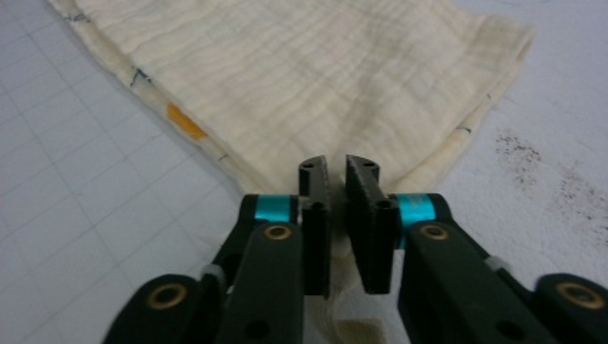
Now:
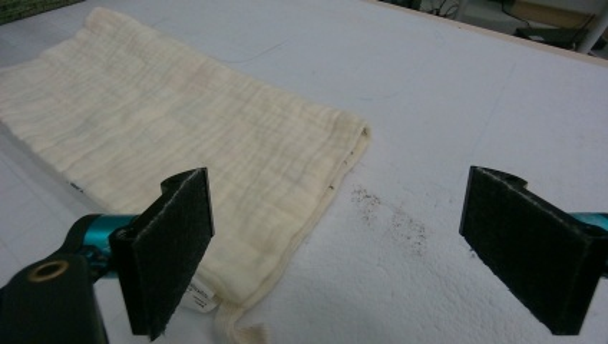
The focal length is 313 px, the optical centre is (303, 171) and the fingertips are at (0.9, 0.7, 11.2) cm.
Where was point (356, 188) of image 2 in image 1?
[502, 134]
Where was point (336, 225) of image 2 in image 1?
[474, 186]
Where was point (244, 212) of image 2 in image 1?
[349, 135]
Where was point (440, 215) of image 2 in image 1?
out of view
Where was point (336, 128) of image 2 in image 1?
[481, 37]
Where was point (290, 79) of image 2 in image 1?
out of view
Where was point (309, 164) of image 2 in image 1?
[442, 79]
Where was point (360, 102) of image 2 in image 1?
[503, 6]
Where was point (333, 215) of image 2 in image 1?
[469, 170]
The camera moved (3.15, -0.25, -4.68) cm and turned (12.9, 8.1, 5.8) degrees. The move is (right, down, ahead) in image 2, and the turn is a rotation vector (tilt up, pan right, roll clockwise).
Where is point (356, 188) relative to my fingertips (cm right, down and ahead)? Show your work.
Match in image 1: (502, 134)
Lens distortion: small
With the camera's turn undone = (502, 134) rotated by (-12.9, -8.1, -5.8) degrees = (443, 189)
Parallax in x = 443 − 356 = 87 px
Pixels from centre = 443 − 303 = 140 px
Depth = (focal length × move right − pixels from centre × move ahead) / parallax = (313 × 3.15 − 140 × (-4.68)) / 87 = (985.95 − (-655.2)) / 87 = 1641.15 / 87 = 18.9 cm
Right of the camera = (x − centre x) × depth / focal length = (356 − 303) × 18.9 / 313 = 3.2 cm
Down from the camera = (y − centre y) × depth / focal length = (188 − 171) × 18.9 / 313 = 1.0 cm
From the fingertips = (right, down, depth) − fingertips = (3.2, 1.0, 18.9) − (0.9, 0.7, 11.2) = (2.3, 0.3, 7.7) cm
Between the fingers? no
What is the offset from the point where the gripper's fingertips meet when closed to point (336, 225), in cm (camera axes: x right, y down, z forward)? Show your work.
Match in image 1: (474, 186)
Lens distortion: small
With the camera's turn undone = (474, 186) rotated by (-12.9, -8.1, -5.8) degrees = (428, 240)
Parallax in x = 428 − 336 = 92 px
Pixels from centre = 428 − 303 = 125 px
Depth = (focal length × move right − pixels from centre × move ahead) / parallax = (313 × 3.15 − 125 × (-4.68)) / 92 = (985.95 − (-585)) / 92 = 1570.95 / 92 = 17.1 cm
Right of the camera = (x − centre x) × depth / focal length = (336 − 303) × 17.1 / 313 = 1.8 cm
Down from the camera = (y − centre y) × depth / focal length = (225 − 171) × 17.1 / 313 = 3.0 cm
From the fingertips = (right, down, depth) − fingertips = (1.8, 3.0, 17.1) − (0.9, 0.7, 11.2) = (0.9, 2.3, 5.9) cm
Between the fingers? no
